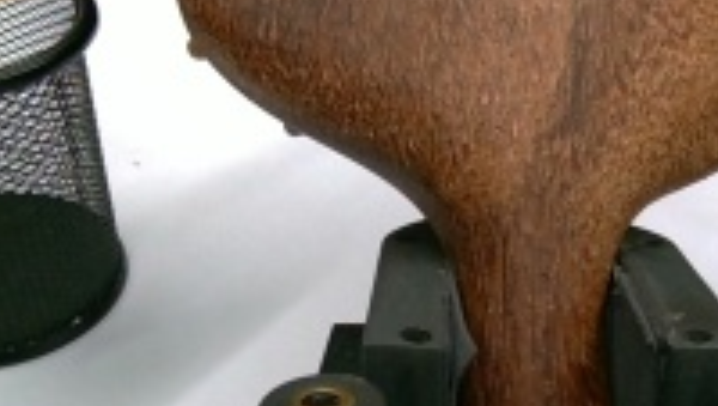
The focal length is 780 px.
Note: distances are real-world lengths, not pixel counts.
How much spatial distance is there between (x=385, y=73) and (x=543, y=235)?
0.025 m

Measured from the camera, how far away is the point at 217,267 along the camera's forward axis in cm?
29.9

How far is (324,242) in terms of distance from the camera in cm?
31.5

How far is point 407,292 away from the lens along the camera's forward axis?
0.292 feet

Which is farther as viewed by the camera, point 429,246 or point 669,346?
point 429,246

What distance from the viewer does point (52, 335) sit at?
26.1 centimetres

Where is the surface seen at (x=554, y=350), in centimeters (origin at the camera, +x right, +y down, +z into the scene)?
(2.1, 1.6, 8.1)

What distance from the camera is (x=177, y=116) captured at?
0.375m

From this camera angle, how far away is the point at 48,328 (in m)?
0.258

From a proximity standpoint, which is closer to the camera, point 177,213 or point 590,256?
point 590,256

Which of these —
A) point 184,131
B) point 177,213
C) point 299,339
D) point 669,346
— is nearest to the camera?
point 669,346

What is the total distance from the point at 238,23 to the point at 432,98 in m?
0.023

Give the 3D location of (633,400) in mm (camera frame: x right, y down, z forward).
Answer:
(28, 20, 76)

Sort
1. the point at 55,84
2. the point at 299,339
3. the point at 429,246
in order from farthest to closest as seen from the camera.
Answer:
the point at 299,339 > the point at 55,84 > the point at 429,246

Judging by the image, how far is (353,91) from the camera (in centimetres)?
8.8

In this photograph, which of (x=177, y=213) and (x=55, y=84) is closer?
(x=55, y=84)

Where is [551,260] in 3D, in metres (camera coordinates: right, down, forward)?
(0.021, 0.006, 0.083)

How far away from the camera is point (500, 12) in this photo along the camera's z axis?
87mm

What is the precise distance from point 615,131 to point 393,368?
0.117 ft

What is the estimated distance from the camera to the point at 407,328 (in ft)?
0.262

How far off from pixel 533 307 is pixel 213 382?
0.191 meters

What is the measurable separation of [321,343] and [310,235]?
0.058m
